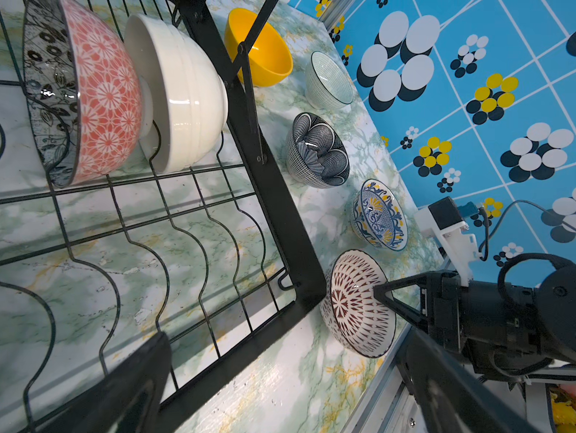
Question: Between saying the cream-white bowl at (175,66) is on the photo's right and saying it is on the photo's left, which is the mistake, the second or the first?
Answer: the first

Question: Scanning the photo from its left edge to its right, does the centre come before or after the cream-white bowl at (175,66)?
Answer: after

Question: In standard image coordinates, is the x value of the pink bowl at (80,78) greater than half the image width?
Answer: no

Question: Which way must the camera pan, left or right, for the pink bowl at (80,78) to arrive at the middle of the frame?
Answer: left

